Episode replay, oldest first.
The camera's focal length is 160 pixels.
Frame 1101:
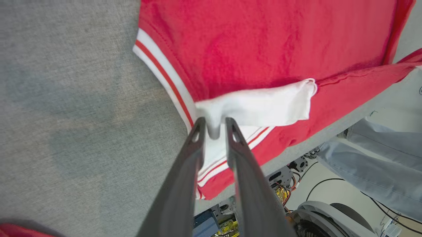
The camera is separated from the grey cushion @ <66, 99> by 11.1cm.
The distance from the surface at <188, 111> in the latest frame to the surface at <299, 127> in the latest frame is 15.5cm.
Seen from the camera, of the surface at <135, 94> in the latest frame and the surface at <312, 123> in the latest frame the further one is the surface at <312, 123> in the latest frame.
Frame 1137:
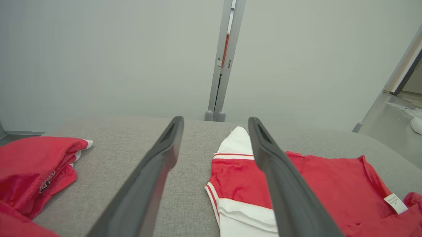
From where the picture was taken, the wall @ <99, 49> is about 62.4cm away.
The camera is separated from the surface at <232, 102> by 82.5cm.
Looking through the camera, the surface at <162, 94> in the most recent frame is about 75.4cm away.
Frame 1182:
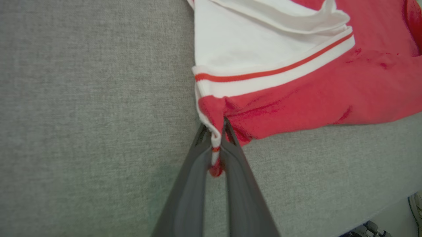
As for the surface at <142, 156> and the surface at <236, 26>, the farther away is the surface at <236, 26>.
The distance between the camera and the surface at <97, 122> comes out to 8.8cm.
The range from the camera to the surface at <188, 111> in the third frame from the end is 14.0cm.
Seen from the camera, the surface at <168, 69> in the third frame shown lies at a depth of 10.5cm.
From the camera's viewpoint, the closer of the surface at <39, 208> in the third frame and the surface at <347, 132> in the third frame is the surface at <39, 208> in the third frame.
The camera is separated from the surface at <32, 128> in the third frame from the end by 10.7cm.
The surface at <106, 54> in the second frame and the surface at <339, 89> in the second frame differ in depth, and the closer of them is the surface at <106, 54> in the second frame.
